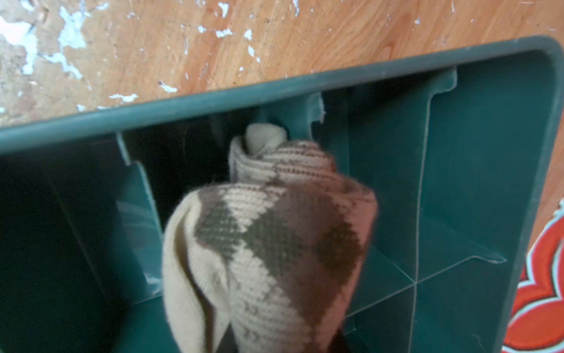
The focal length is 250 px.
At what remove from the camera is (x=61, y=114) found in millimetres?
124

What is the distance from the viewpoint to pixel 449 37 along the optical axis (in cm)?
18.7

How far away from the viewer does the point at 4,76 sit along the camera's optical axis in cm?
11.3

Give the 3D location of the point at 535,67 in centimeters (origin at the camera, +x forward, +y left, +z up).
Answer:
(11.6, -11.9, 4.8)

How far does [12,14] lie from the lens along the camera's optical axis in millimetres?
107

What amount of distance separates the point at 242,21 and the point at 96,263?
0.158 meters

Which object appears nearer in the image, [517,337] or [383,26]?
[383,26]

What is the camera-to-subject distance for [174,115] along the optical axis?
0.210 feet

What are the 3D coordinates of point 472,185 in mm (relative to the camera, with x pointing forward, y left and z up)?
(157, -119, -5)

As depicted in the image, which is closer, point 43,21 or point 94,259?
point 43,21

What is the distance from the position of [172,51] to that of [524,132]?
187mm

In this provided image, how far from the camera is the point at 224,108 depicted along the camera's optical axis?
0.068m

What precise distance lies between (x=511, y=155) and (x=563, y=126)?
0.230 m

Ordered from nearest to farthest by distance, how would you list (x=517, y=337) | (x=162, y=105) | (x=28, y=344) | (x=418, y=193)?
(x=162, y=105) → (x=28, y=344) → (x=418, y=193) → (x=517, y=337)

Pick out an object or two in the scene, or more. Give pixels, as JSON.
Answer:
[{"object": "argyle sock", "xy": [273, 247]}]

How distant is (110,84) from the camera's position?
12.7 centimetres

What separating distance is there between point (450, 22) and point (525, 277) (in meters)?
0.356

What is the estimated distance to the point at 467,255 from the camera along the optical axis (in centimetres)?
15.7
